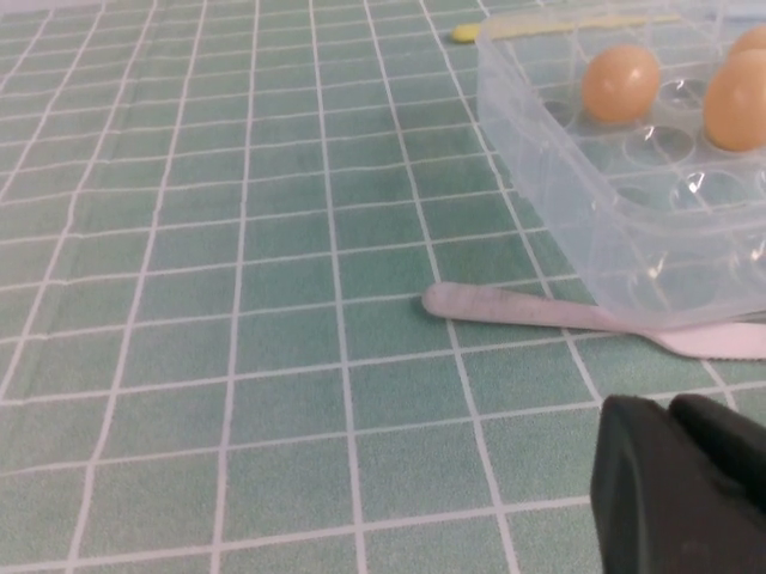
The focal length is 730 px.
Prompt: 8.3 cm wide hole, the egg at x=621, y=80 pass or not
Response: Yep.

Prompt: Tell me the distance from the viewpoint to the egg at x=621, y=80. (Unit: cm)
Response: 41.8 cm.

